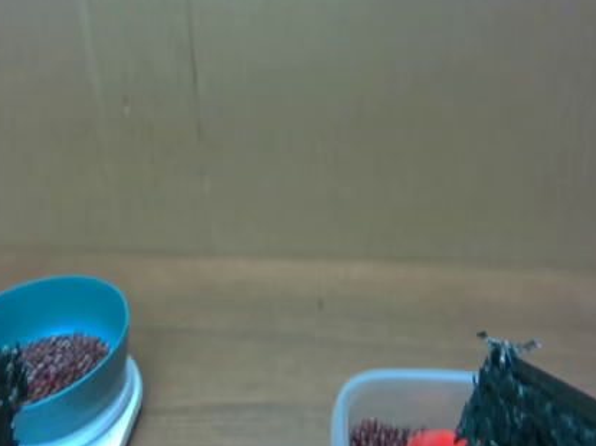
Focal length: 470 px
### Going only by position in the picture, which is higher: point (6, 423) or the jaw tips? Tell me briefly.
In the picture, the jaw tips appear higher than point (6, 423).

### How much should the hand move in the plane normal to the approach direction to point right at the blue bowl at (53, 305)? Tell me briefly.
Move 8.1in left and 8.7in down.

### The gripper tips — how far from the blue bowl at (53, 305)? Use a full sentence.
Right now, the blue bowl is 17.1in from the gripper tips.

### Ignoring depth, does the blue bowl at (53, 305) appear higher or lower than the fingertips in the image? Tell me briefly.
In the image, the blue bowl at (53, 305) appears higher than the fingertips.

